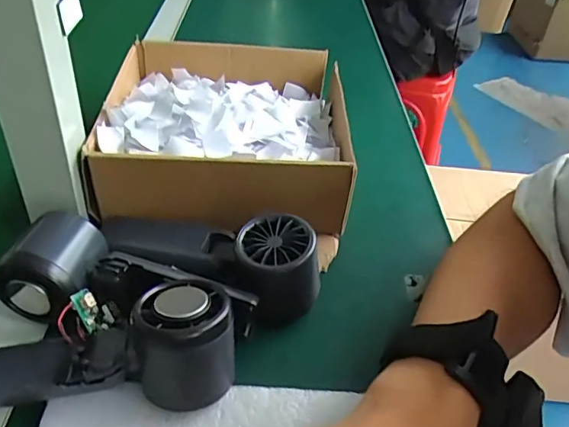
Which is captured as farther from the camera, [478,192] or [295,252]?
[478,192]

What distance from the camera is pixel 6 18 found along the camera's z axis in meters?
0.279

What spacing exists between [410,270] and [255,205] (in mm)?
132

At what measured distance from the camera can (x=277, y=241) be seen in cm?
33.1

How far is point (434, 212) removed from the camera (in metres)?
0.451

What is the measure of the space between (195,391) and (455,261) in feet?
0.609

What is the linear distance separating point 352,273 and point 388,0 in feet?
4.074

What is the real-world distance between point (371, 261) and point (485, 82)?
2.250 meters

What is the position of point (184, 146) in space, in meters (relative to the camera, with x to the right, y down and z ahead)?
(-0.076, -0.052, 0.384)

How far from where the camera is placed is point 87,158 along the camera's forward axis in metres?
0.355

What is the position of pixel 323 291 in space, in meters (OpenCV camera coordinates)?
(0.029, 0.057, 0.375)

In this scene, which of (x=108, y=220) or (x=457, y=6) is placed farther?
(x=457, y=6)

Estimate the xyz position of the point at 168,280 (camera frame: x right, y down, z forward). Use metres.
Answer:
(-0.072, 0.042, 0.312)

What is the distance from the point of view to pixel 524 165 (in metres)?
2.303

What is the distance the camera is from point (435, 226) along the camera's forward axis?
43.5 cm

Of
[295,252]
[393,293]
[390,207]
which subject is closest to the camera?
[295,252]

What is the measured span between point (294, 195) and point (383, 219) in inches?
3.88

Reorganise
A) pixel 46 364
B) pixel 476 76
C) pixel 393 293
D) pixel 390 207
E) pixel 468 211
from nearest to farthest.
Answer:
pixel 46 364, pixel 393 293, pixel 390 207, pixel 468 211, pixel 476 76

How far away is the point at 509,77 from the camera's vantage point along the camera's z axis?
256.2 cm

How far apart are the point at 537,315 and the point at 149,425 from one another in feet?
0.788

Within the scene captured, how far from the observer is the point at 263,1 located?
3.264 ft

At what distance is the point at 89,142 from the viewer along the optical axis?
0.366 metres

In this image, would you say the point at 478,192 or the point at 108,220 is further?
the point at 478,192
